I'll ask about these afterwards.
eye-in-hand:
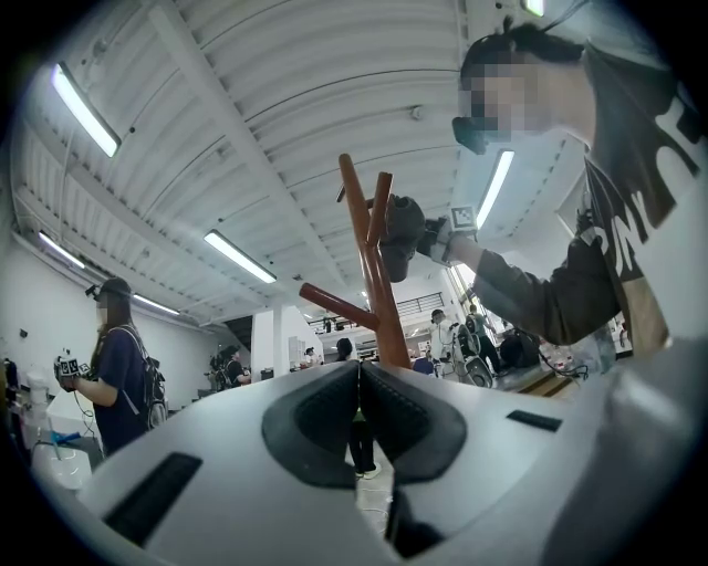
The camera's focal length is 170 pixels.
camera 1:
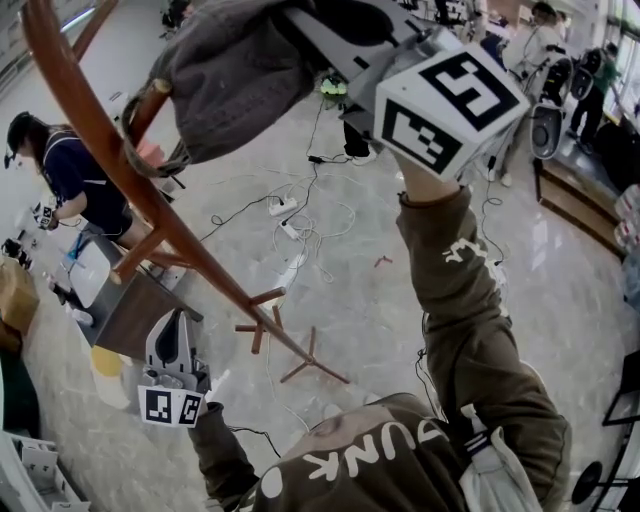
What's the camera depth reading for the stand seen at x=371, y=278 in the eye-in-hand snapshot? Roughly 0.21 m from the viewpoint.
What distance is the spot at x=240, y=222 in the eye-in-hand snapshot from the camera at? Somewhere near 1.74 m.
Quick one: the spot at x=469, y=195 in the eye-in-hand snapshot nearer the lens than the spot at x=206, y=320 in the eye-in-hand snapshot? yes
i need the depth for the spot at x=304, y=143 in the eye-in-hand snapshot It's roughly 1.15 m from the lens.
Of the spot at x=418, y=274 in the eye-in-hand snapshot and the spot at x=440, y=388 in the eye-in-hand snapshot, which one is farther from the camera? It would be the spot at x=418, y=274 in the eye-in-hand snapshot.
